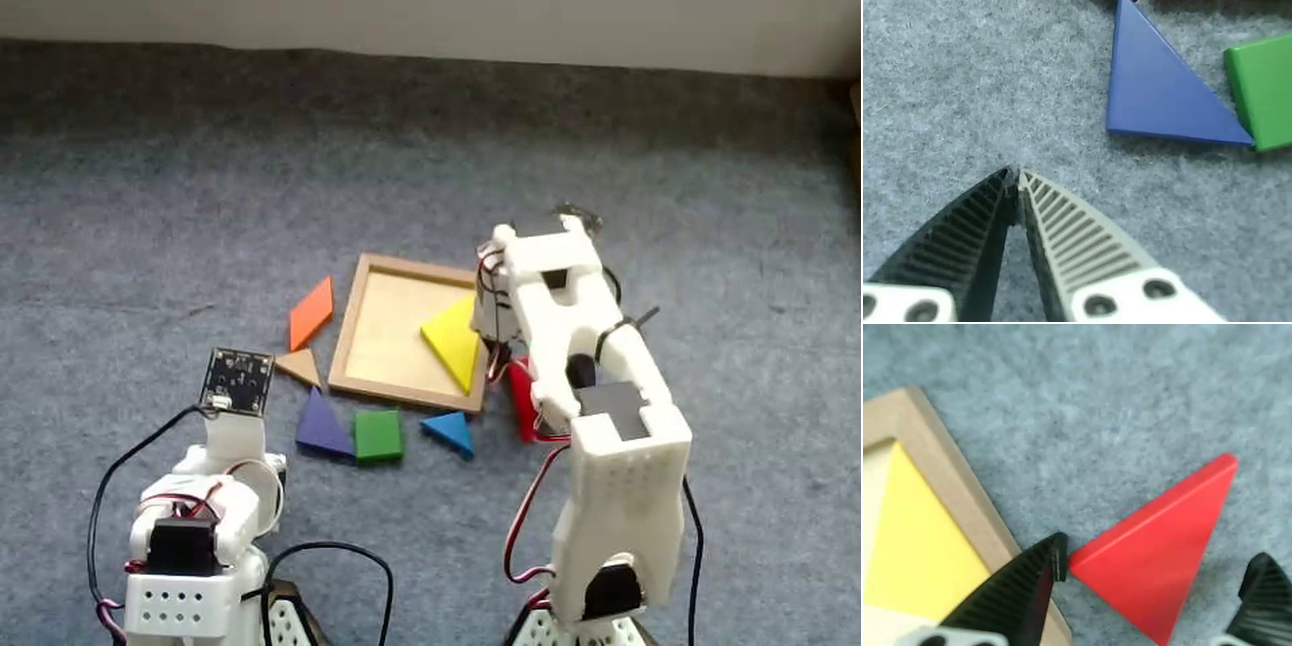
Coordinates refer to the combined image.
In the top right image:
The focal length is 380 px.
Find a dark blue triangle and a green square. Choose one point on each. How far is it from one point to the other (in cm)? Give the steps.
Dark blue triangle: at (1156, 84), depth ≈ 12.2 cm
Green square: at (1278, 84), depth ≈ 12.0 cm
Offset across the image ≈ 3.8 cm
Depth offset = 12.2 - 12.0 = 0.2 cm
Straight-line distance = √(offset across the image² + depth offset²) = √(3.8² + 0.2²) = 3.8 cm
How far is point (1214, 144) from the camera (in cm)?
12.2
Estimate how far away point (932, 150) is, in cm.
13.5
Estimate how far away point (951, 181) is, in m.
0.13
